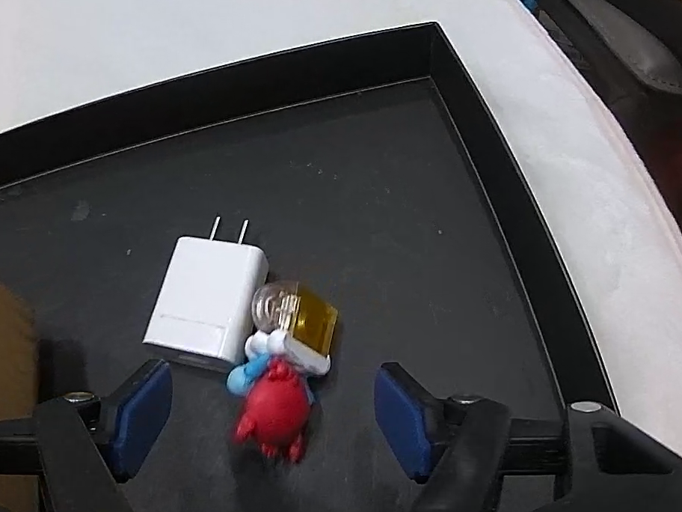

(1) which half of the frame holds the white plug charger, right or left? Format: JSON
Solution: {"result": "left"}
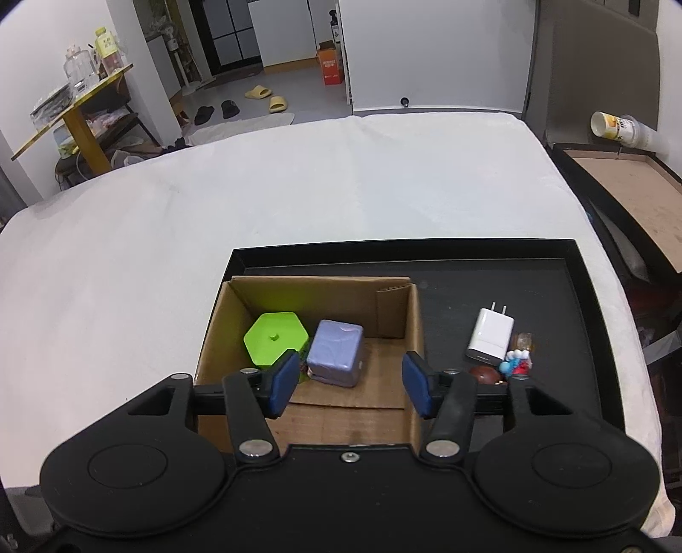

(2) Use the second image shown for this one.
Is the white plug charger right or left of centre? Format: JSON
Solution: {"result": "right"}
